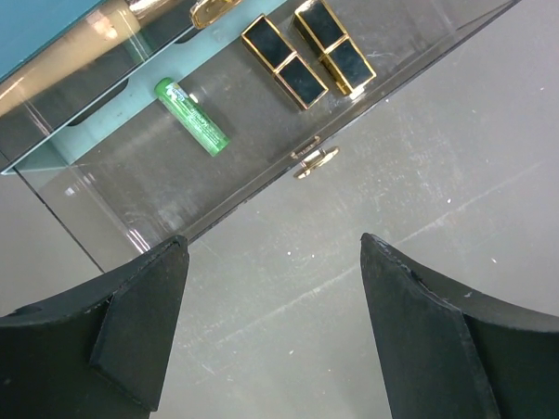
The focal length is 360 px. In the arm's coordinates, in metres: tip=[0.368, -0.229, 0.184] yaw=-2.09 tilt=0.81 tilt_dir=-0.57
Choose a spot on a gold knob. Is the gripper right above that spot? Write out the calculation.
Gold knob: pixel (314, 159)
Where the gripper would land: (264, 207)
Gap right in the image ≈ 0.035 m
Gap up in the image ≈ 0.039 m
Image right, in the arm's axes = (cos(yaw), sin(yaw)) = (cos(-2.09), sin(-2.09)) = (-0.496, -0.868)
Image up, in the arm's axes = (-sin(yaw), cos(yaw)) = (0.868, -0.496)
Move = gap right · image right + gap up · image up = 0.035 · (-0.496, -0.868) + 0.039 · (0.868, -0.496) = (0.016, -0.050) m
Goal = tip + move = (0.368, -0.229) + (0.016, -0.050) = (0.384, -0.279) m
Distance to move = √(0.016² + (-0.050)²) = 0.052 m
Lined up (within 0.02 m)? 0.052 ≥ 0.02, so no
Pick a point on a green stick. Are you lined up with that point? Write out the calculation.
Green stick: pixel (191, 116)
Where the gripper would land: (264, 207)
Gap right in the image ≈ -0.055 m
Gap up in the image ≈ 0.074 m
Image right, in the arm's axes = (cos(yaw), sin(yaw)) = (cos(-2.09), sin(-2.09)) = (-0.496, -0.868)
Image up, in the arm's axes = (-sin(yaw), cos(yaw)) = (0.868, -0.496)
Move = gap right · image right + gap up · image up = -0.055 · (-0.496, -0.868) + 0.074 · (0.868, -0.496) = (0.092, 0.011) m
Goal = tip + move = (0.368, -0.229) + (0.092, 0.011) = (0.460, -0.218) m
Distance to move = √(0.092² + 0.011²) = 0.093 m
Lined up (within 0.02 m)? 0.093 ≥ 0.02, so no
